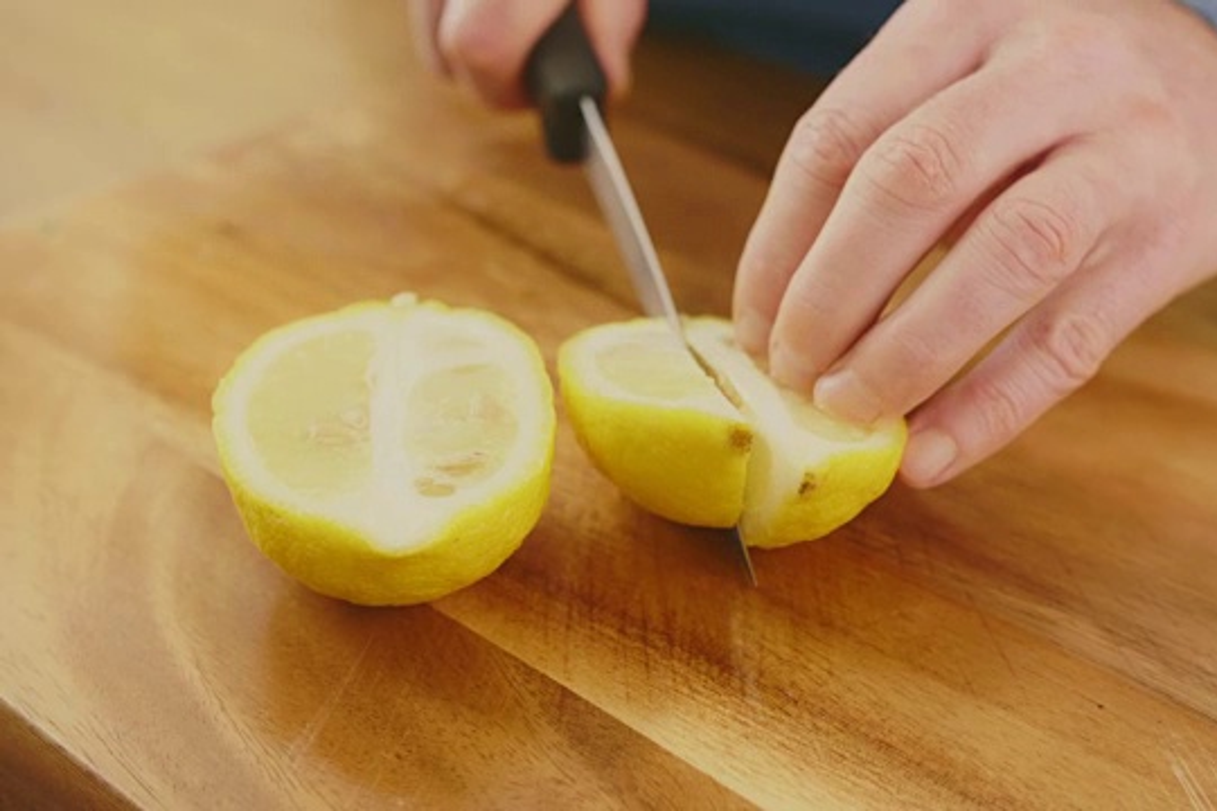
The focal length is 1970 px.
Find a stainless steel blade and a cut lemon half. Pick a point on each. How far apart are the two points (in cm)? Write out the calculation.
Stainless steel blade: pixel (636, 242), depth ≈ 39.2 cm
Cut lemon half: pixel (717, 435), depth ≈ 32.5 cm
Gap across the image ≈ 4.1 cm
Depth gap = 39.2 - 32.5 = 6.7 cm
Total distance = sqrt(gap across the image^2 + depth gap^2) = sqrt(4.1^2 + 6.7^2) = 7.9 cm
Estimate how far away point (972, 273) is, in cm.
33.5
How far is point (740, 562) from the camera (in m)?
0.346
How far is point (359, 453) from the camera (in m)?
0.324
